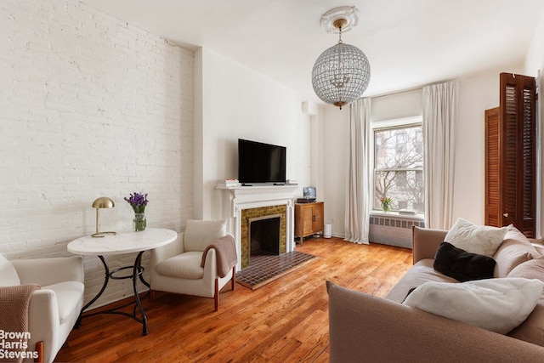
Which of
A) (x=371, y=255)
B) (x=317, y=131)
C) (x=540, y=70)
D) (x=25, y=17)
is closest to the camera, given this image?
(x=25, y=17)

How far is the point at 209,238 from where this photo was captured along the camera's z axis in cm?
272

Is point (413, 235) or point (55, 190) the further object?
point (413, 235)

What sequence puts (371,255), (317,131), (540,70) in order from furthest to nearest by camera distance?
(317,131) > (371,255) > (540,70)

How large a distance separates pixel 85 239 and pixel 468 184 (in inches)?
200

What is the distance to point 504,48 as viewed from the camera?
2.98m

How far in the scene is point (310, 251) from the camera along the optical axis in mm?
4207

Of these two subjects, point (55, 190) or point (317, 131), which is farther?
point (317, 131)

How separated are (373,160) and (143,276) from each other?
450 cm

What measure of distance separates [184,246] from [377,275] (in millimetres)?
2498

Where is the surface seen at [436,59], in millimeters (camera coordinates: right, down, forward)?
(2237, -1665, 3266)

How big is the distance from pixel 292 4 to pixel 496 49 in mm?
2740

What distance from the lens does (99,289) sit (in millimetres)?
2400

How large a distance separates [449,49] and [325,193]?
324 cm

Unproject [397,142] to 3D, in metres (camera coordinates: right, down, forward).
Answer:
(2.48, -0.77, 4.74)

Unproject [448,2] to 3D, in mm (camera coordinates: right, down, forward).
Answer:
(1623, -1642, 2209)

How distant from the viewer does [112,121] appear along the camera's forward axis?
98.2 inches

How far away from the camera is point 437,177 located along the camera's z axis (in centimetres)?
401

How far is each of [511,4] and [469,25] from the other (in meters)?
0.34

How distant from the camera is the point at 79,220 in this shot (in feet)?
7.50

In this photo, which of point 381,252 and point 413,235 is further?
point 381,252

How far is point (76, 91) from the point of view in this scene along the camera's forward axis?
7.45ft

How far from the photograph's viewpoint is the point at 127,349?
5.84 feet
